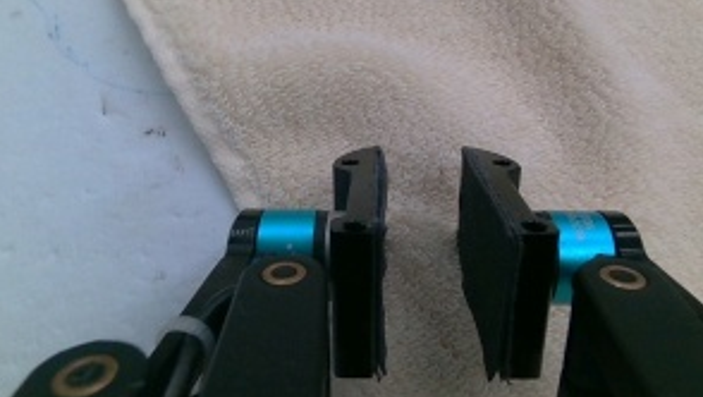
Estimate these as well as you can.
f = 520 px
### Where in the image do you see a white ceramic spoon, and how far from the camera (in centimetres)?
No white ceramic spoon in view, so I can't say.

### Range to the mat located at x=324, y=56? Answer in a sentence.
From where the picture was taken, the mat located at x=324, y=56 is about 12.6 centimetres away.

### Need depth of point x=577, y=395 from the camera. Answer in a sentence.
The depth of point x=577, y=395 is 7.3 centimetres.

